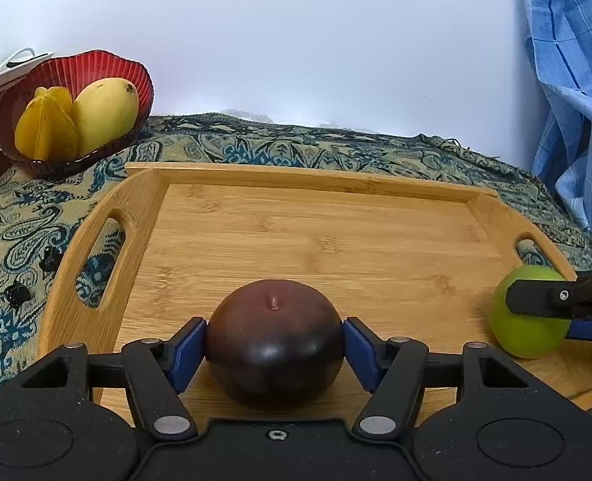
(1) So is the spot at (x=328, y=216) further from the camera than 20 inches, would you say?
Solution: no
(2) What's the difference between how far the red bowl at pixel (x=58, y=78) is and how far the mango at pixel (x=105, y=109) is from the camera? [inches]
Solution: ~2.6 inches
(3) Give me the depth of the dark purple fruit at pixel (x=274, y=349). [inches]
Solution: ~4.9 inches
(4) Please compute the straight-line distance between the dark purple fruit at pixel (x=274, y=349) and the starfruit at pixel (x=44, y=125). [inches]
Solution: ~12.9 inches
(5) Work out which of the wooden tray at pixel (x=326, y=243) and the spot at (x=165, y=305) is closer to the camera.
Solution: the spot at (x=165, y=305)
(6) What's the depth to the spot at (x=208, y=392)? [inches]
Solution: ~6.3 inches
